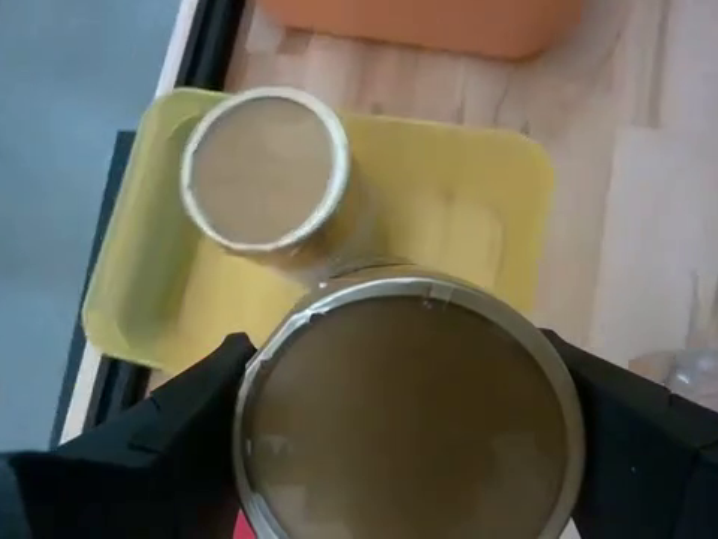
is the spot at pixel x=60, y=29 behind the spot at pixel x=694, y=325 depth-wise Yes.
Tell which is farther away: the spot at pixel x=593, y=376 or the spot at pixel x=652, y=282. spot at pixel x=652, y=282
Which would the camera see as farther away: the spot at pixel x=673, y=119 or the spot at pixel x=91, y=307? spot at pixel x=673, y=119
Depth estimate for the spot at pixel x=177, y=274, please. (in inches) 11
Find the distance between the spot at pixel x=60, y=29 and the spot at pixel x=694, y=325. (in inches) 68
Now find how far the spot at pixel x=652, y=282 is from the spot at pixel x=593, y=376. (in inches) 7
